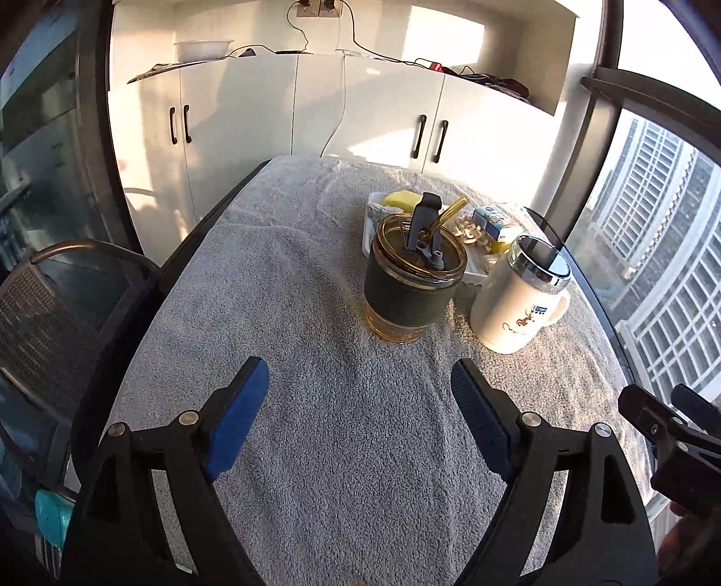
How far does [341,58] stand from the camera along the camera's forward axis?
20.66 inches

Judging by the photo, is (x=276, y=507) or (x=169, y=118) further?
(x=169, y=118)

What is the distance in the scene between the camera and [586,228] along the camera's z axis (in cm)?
69.5

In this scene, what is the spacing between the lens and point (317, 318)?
0.978 ft

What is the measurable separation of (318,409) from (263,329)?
0.340ft

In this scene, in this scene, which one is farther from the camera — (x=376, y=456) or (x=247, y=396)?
(x=376, y=456)

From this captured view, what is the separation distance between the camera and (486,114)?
593 mm

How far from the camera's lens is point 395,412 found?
0.232 metres

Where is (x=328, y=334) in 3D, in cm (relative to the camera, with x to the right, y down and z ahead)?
(-3.1, 4.7, 28.4)

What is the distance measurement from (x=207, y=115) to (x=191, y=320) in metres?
0.706

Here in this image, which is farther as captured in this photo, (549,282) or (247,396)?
(549,282)

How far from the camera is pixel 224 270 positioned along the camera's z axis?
12.99 inches

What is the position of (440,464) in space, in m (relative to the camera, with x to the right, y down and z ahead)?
(0.071, 0.153, 0.198)

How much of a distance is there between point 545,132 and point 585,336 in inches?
24.79

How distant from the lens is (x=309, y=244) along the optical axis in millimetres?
380

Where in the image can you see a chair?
[49, 306]

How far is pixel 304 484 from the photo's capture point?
176 millimetres

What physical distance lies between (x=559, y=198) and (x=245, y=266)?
0.880 m
